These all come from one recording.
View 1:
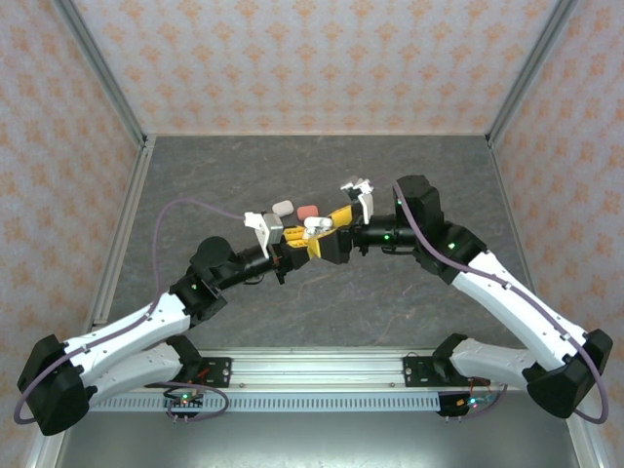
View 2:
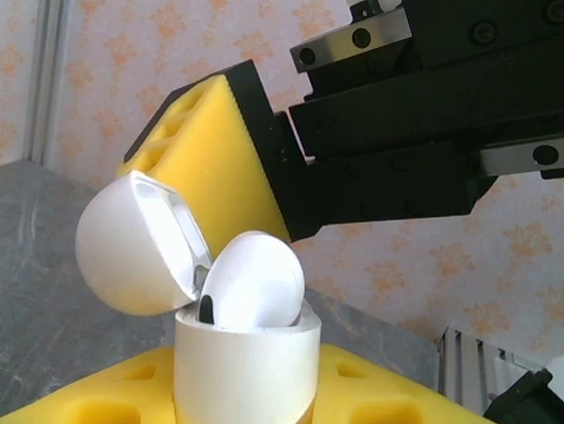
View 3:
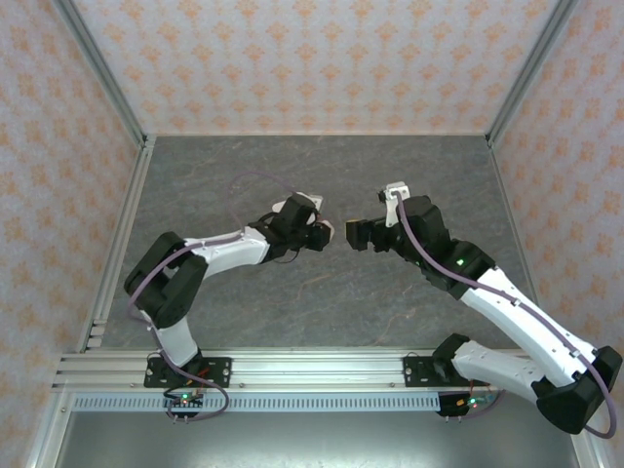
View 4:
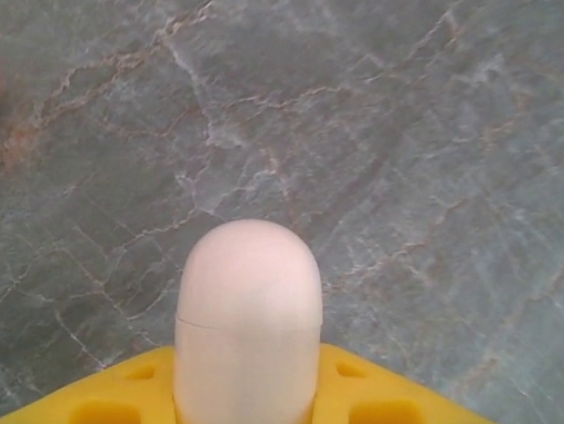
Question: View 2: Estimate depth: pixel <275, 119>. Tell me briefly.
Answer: Maybe 16.4 centimeters.

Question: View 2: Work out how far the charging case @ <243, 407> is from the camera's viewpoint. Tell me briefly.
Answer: Roughly 6.5 centimeters from the viewpoint.

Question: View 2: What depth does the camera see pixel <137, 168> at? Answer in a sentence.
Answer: It's 13.2 centimeters away.

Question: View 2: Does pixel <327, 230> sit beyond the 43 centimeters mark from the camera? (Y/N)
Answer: Y.

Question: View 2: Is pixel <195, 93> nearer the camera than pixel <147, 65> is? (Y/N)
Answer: Y.

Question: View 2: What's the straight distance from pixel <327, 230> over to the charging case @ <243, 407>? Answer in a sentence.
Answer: The distance is about 69.1 centimeters.

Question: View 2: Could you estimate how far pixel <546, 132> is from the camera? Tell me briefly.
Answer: Estimated at 14.5 centimeters.

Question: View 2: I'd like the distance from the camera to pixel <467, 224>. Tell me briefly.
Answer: Close to 69.2 centimeters.

